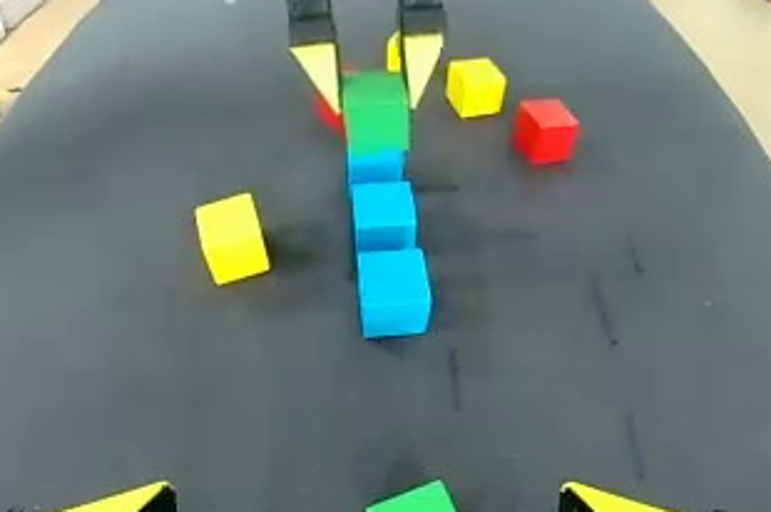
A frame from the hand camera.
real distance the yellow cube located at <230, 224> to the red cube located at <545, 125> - 19.7 cm
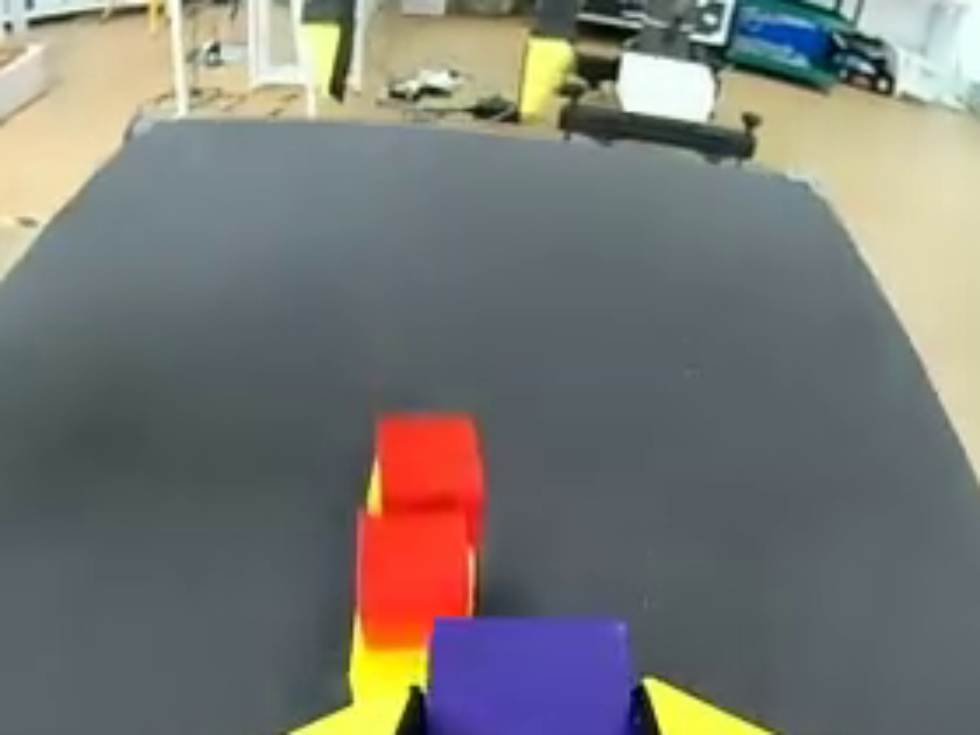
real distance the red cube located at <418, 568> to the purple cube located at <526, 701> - 8.7 cm
